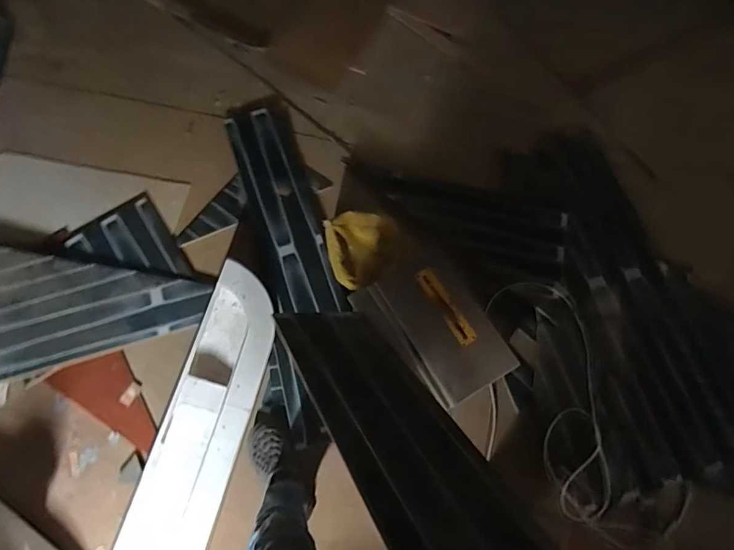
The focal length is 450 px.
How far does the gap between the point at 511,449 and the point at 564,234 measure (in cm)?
72.8

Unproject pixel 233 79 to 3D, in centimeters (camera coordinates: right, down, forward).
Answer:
(-51.7, -75.3, 173.6)

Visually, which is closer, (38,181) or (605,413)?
(605,413)

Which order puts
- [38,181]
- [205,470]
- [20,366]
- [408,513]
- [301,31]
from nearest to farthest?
[408,513]
[205,470]
[20,366]
[38,181]
[301,31]

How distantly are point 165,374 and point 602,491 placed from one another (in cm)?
130.1

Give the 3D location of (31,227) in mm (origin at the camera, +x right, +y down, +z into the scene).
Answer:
(-1169, -165, 1547)

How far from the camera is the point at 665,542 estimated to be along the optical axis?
1.264 meters

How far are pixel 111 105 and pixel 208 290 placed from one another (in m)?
0.785

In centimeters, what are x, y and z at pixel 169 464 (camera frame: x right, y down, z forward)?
(-55.3, 53.0, 125.6)

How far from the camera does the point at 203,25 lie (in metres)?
1.827

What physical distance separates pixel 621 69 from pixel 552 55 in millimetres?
243

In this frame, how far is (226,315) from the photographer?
1434mm

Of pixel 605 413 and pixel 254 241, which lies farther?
pixel 254 241

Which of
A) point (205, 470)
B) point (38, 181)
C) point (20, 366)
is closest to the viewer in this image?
point (205, 470)

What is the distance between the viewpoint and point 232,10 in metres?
1.838

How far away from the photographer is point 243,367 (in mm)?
1351

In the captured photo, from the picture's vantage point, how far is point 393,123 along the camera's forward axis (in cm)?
182.8

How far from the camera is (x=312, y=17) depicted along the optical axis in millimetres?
1783

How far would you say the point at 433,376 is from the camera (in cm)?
115.3

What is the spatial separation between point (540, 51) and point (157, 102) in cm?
144.7

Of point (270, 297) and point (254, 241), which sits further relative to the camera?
point (254, 241)

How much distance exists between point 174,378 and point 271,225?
585mm

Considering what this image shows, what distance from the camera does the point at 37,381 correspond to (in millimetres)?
1377
